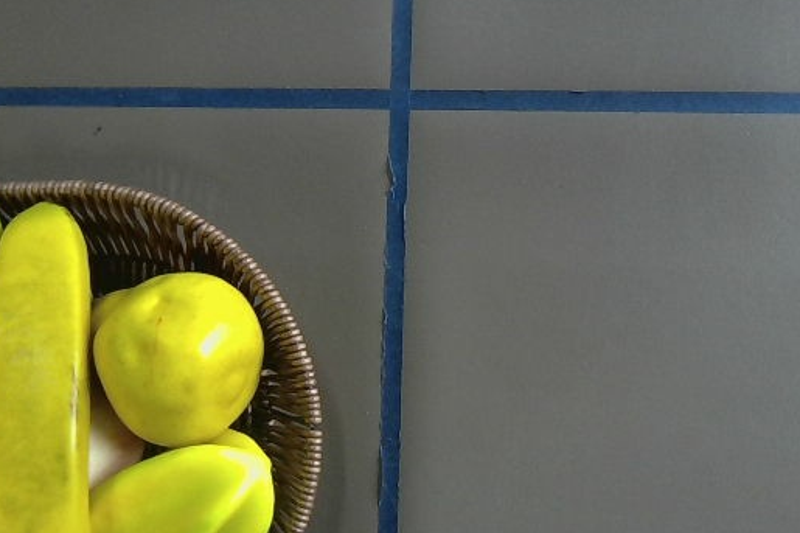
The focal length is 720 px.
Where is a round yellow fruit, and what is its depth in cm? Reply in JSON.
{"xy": [179, 341], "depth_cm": 28.8}
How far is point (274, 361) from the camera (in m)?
0.328
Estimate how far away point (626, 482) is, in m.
0.355
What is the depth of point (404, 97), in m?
0.358
